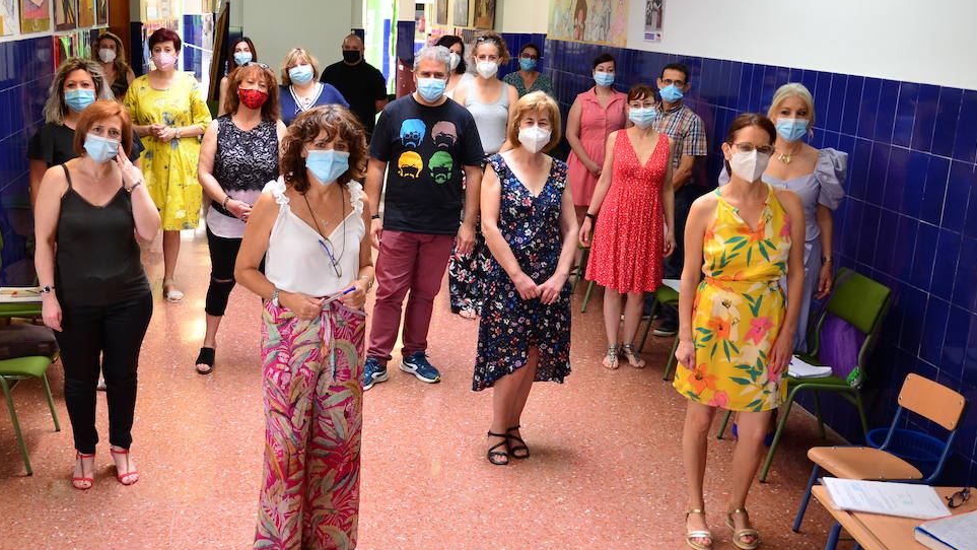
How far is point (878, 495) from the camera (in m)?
3.004
